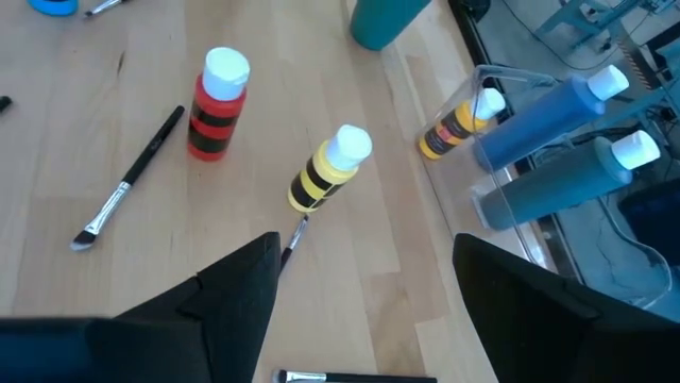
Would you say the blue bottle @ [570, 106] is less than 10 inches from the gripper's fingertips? No
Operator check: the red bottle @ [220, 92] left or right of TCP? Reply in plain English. In this image, the red bottle @ [220, 92] sits on the gripper's left.
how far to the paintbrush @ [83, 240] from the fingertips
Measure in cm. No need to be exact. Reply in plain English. The straight-line distance between the gripper tips and the paintbrush @ [83, 240] is 21 centimetres.
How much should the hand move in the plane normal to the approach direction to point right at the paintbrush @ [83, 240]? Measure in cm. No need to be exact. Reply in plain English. In gripper coordinates, pointing the fingers straight at the paintbrush @ [83, 240] calls for a shift of 18 centimetres left and 5 centimetres down.
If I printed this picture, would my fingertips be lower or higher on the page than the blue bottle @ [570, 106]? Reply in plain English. In the picture, the fingertips appear lower than the blue bottle @ [570, 106].
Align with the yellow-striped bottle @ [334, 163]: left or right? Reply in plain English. For alignment with the yellow-striped bottle @ [334, 163], the direction of travel is left.
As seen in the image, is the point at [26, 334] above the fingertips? No.
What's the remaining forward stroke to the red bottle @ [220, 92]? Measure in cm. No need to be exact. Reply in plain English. To be level with the red bottle @ [220, 92], the gripper must still advance 13 centimetres.
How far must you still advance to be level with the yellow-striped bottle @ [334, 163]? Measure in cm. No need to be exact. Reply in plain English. Along the tool axis, the yellow-striped bottle @ [334, 163] sits beyond the tool tip by 14 centimetres.
